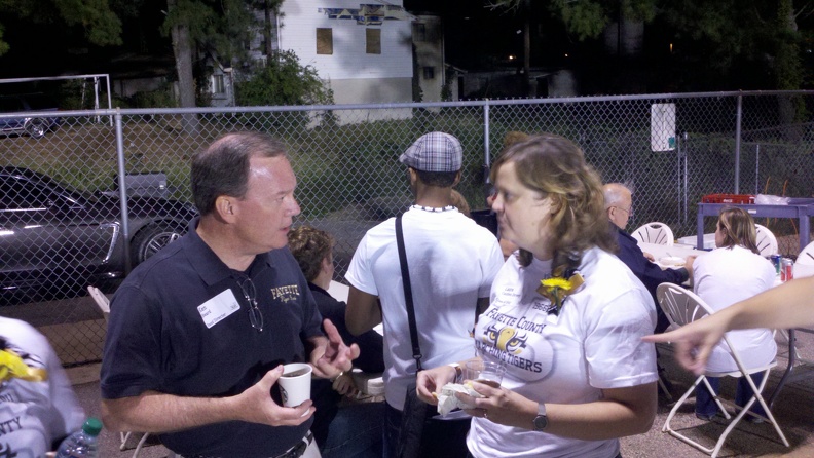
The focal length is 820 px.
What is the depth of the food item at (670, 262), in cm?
558.8
